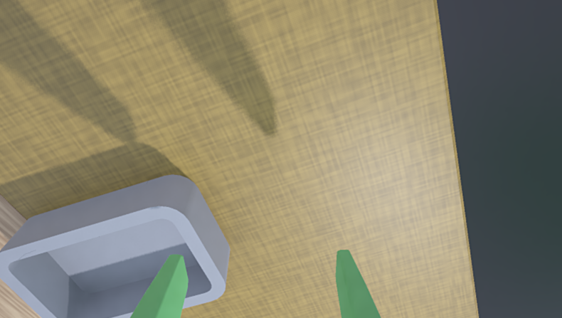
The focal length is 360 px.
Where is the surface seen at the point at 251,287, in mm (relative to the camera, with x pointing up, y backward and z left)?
(-73, -205, 17)

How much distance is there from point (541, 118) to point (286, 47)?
1305mm

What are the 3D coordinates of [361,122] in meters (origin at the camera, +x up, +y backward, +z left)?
(0.016, -0.157, -0.035)

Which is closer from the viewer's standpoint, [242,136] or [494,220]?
[242,136]

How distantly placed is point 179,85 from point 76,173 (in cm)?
6.5

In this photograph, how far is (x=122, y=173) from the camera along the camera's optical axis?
16.5 centimetres

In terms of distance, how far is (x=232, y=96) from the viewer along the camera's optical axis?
5.87 inches

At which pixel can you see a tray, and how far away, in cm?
(116, 260), 18.7 cm

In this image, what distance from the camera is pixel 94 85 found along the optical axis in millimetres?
145

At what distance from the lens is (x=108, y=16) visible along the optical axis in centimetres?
13.3

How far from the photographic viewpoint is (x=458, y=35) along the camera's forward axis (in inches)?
39.60

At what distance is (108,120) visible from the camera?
0.153 metres

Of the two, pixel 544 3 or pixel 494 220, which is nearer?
pixel 544 3

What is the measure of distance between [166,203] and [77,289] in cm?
9.3

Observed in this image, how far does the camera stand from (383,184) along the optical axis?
173mm

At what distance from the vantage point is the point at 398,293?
0.697 ft

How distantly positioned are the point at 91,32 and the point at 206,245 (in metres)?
0.096
